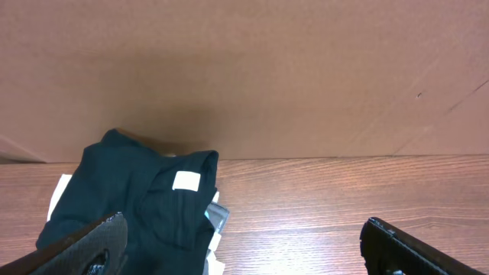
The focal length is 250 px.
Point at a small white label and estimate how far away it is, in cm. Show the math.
Location: (187, 179)
Edges: (174, 180), (198, 181)
Size in pixels = √((198 - 174)² + (181 - 180)²) = 24 px
Actual size ≈ 3.5 cm
Depth = focal length × actual size / size in pixels = 250 × 3.5 / 24 = 36.5 cm
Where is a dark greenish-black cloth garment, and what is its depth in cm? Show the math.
Location: (121, 182)
Edges: (65, 190), (209, 221)
Size in pixels = √((209 - 65)² + (221 - 190)²) = 147 px
Actual size ≈ 21.1 cm
Depth = focal length × actual size / size in pixels = 250 × 21.1 / 147 = 35.9 cm
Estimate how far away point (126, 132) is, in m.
0.45
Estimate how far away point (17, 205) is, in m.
0.50
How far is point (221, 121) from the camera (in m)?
0.43
